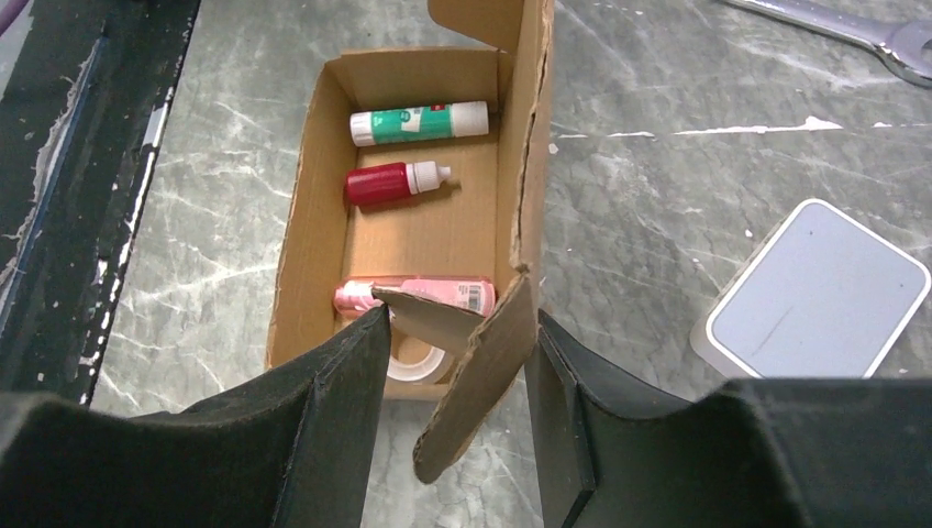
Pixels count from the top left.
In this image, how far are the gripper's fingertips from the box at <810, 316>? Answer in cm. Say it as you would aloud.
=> eighteen centimetres
